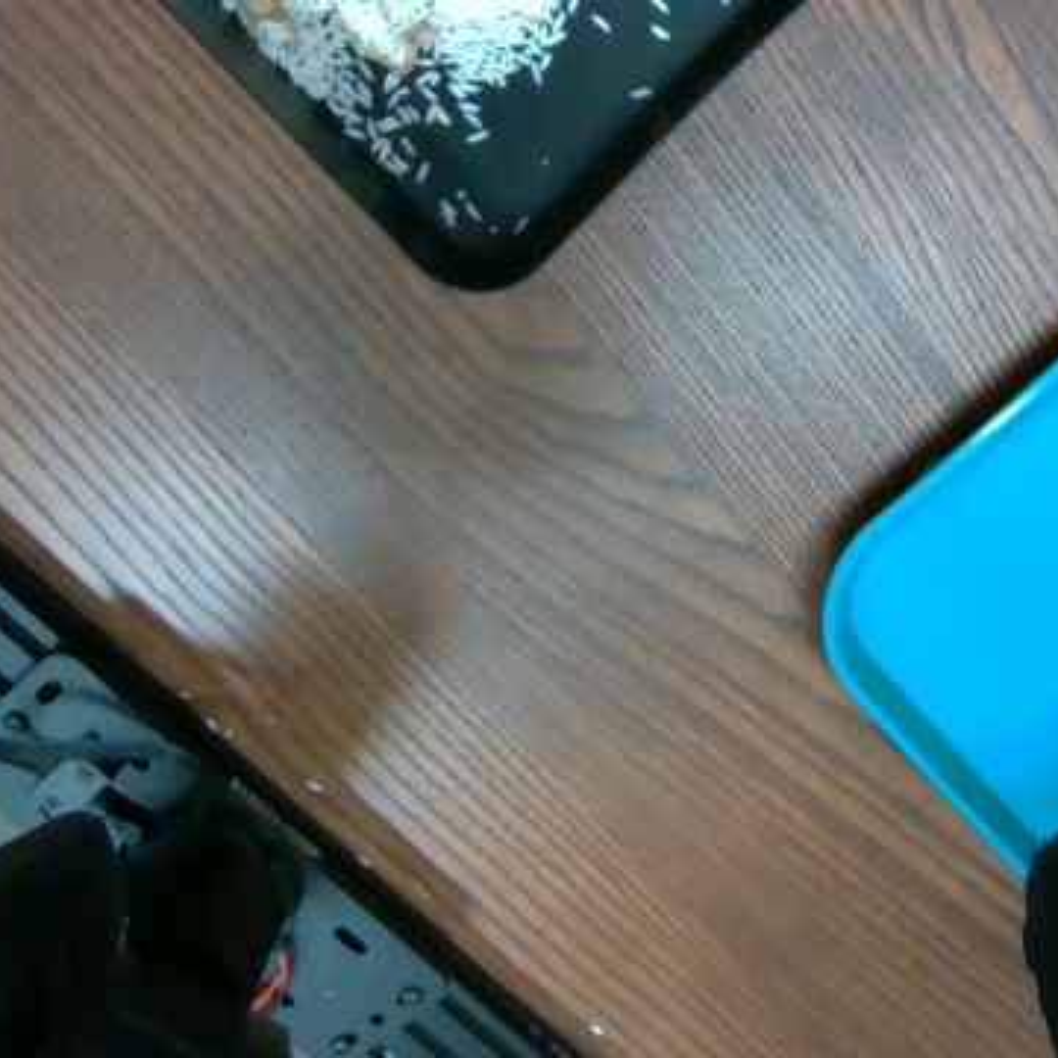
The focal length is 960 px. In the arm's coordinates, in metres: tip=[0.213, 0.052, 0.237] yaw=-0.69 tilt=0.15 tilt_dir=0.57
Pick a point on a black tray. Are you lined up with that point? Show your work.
Black tray: pixel (571, 130)
Spot straight below the gripper: (548, 403)
Error right in the picture ≈ 0.008 m
Error up in the picture ≈ 0.089 m
Picture right, in the arm's axes = (cos(yaw), sin(yaw)) = (cos(-0.69), sin(-0.69)) = (0.771, -0.637)
Picture up, in the arm's axes = (-sin(yaw), cos(yaw)) = (0.637, 0.771)
Move = error right * picture right + error up * picture up = 0.008 * (0.771, -0.637) + 0.089 * (0.637, 0.771) = (0.063, 0.064) m
Goal = tip + move = (0.213, 0.052) + (0.063, 0.064) = (0.276, 0.116) m
Distance to move = sqrt(0.063^2 + 0.064^2) = 0.090 m
Lined up (within 0.02 m)? 0.090 >= 0.02, so no
